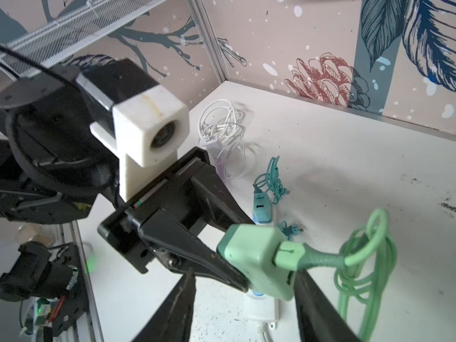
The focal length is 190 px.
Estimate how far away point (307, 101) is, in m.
0.578
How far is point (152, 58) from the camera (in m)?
0.672
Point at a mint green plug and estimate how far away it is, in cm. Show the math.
Position in the image: (249, 244)
Edges: (245, 276), (286, 239)
Apparent span = √((286 - 245)² + (276 - 239)²) = 55 px
Physical span ≈ 3.5 cm
Depth = focal length × physical span / apparent span = 190 × 3.5 / 55 = 12.1 cm
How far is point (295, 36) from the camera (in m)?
0.527
